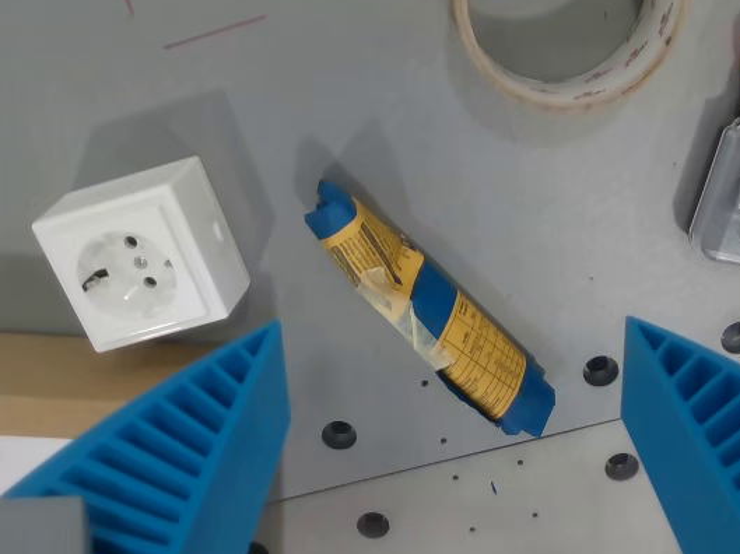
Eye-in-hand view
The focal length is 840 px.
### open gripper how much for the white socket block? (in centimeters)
7.3 cm

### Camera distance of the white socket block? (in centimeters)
36.2 cm

